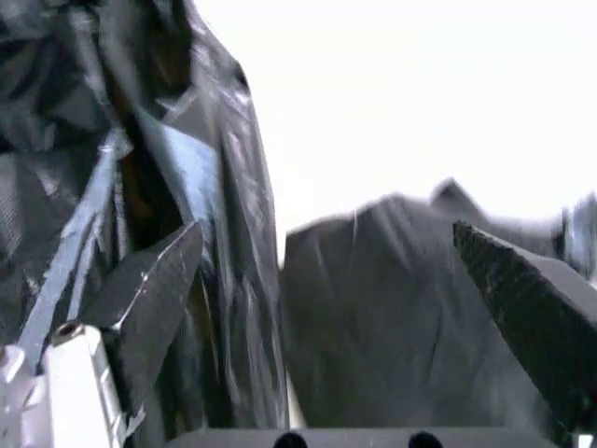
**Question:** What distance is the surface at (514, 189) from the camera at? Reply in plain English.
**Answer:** Around 16 inches.

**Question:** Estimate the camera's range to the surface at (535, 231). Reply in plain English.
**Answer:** Close to 15 inches.

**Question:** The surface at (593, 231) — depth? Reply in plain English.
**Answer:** Roughly 13 inches.

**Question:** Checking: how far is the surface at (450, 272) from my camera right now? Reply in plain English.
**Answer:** Somewhere near 15 inches.

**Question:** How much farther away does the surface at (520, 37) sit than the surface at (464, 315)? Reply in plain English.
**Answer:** The gap is 2 inches.

